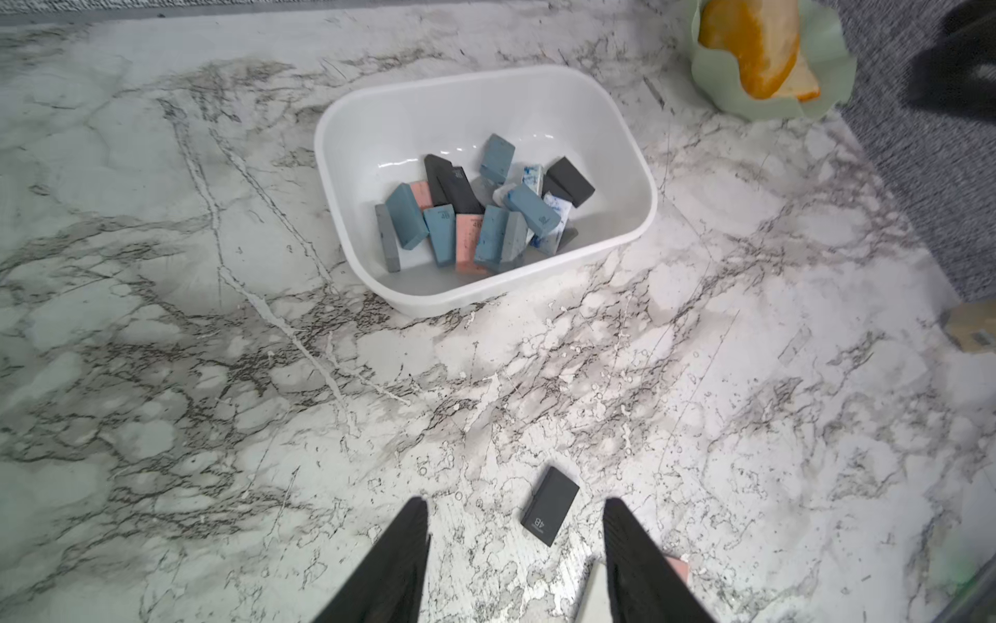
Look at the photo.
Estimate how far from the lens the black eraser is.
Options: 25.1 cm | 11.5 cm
25.1 cm
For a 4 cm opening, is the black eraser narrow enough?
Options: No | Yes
Yes
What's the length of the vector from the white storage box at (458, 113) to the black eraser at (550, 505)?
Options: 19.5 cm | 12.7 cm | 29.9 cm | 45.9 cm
29.9 cm
